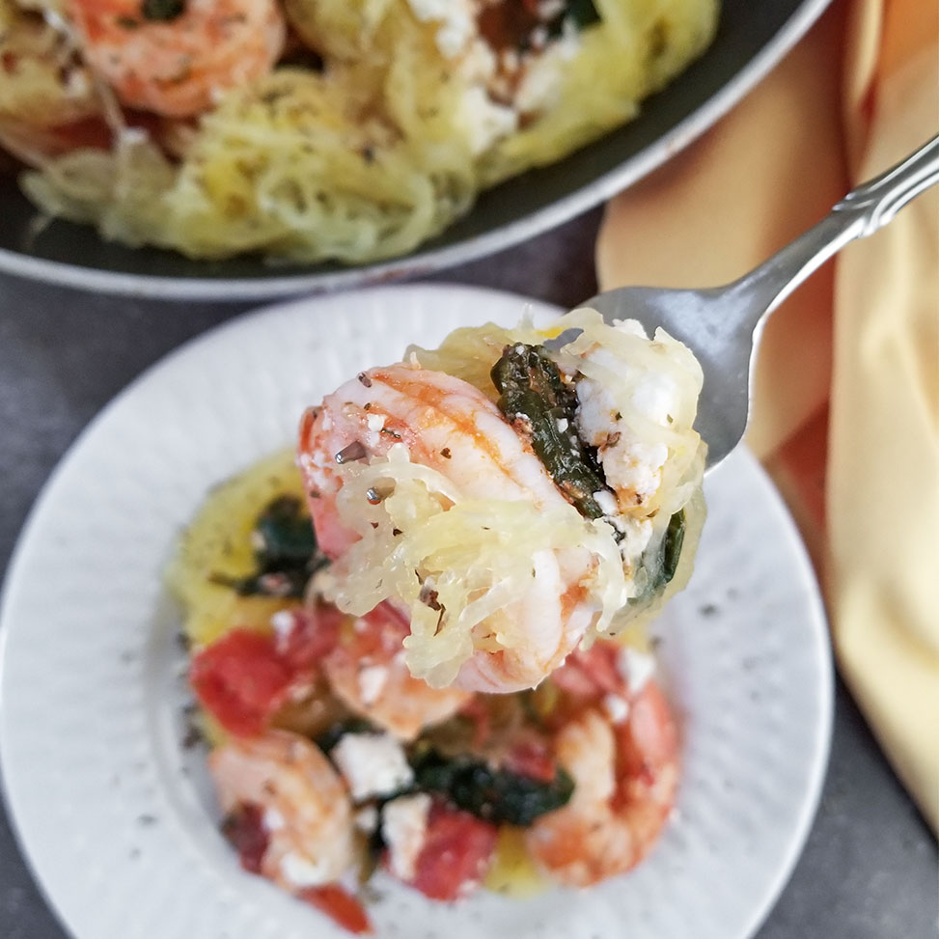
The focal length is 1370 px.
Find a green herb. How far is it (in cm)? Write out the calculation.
Pixel: (545, 423)
Edge pixels: (510, 345), (597, 517)
Span in pixels = sqrt((597 - 510)^2 + (517 - 345)^2) = 193 px
Physical span: about 2.5 cm
Depth = focal length * physical span / span in pixels = 1370 * 2.5 / 193 = 17.7 cm
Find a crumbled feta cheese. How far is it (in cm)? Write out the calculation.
Pixel: (618, 435)
Edge pixels: (606, 350), (643, 499)
Span in pixels = sqrt((643 - 606)^2 + (499 - 350)^2) = 154 px
Physical span: about 2.0 cm
Depth = focal length * physical span / span in pixels = 1370 * 2.0 / 154 = 17.8 cm
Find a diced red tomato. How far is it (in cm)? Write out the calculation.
Pixel: (262, 668)
Edge pixels: (205, 706), (342, 616)
Span in pixels = sqrt((342 - 205)^2 + (706 - 616)^2) = 164 px
Physical span: about 3.2 cm
Depth = focal length * physical span / span in pixels = 1370 * 3.2 / 164 = 26.7 cm
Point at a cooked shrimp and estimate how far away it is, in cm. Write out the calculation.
Pixel: (479, 472)
Edge pixels: (354, 379), (571, 649)
Span in pixels = sqrt((571 - 354)^2 + (649 - 379)^2) = 346 px
Physical span: about 4.5 cm
Depth = focal length * physical span / span in pixels = 1370 * 4.5 / 346 = 17.8 cm
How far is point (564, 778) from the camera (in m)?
0.262
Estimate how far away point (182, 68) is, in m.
0.241
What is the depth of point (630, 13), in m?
0.253
